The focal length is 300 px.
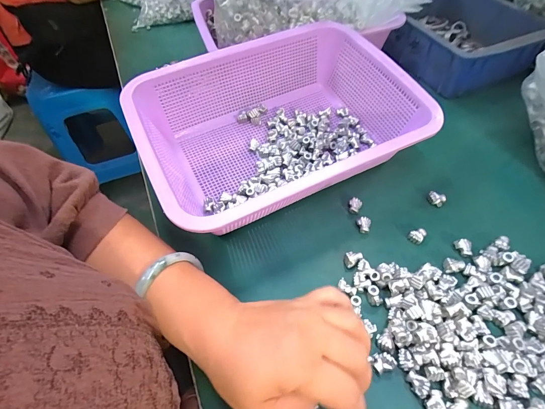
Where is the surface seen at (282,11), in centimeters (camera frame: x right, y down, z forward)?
(1.3, -26.0, 41.2)

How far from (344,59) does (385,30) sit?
10.2 cm

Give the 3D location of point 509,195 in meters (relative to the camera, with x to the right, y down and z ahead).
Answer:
(0.277, -0.010, 0.357)

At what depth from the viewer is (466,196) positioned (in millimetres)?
354

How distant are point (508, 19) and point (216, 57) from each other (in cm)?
48.2

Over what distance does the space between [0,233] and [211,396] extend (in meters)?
0.189

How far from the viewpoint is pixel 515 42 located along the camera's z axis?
0.414m

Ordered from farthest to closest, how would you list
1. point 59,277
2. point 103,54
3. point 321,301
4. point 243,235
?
point 103,54
point 243,235
point 321,301
point 59,277

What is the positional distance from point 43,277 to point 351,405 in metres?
0.187

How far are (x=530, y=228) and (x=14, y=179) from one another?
0.480 meters

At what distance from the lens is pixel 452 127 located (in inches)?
16.96

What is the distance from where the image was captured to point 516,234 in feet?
1.060

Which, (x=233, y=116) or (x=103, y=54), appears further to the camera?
(x=103, y=54)

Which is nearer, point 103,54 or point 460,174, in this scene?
point 460,174

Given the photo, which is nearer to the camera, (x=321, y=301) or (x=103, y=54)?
(x=321, y=301)

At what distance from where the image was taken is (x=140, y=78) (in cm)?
34.4

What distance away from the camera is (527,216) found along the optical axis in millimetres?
338

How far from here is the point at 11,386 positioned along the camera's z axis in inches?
4.75

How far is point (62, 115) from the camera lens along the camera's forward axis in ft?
3.379

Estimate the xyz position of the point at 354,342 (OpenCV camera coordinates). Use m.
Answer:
(0.055, 0.091, 0.203)

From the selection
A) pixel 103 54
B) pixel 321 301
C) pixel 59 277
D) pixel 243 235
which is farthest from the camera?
pixel 103 54

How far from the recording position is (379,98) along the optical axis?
0.390 metres

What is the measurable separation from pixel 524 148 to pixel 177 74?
45.1cm
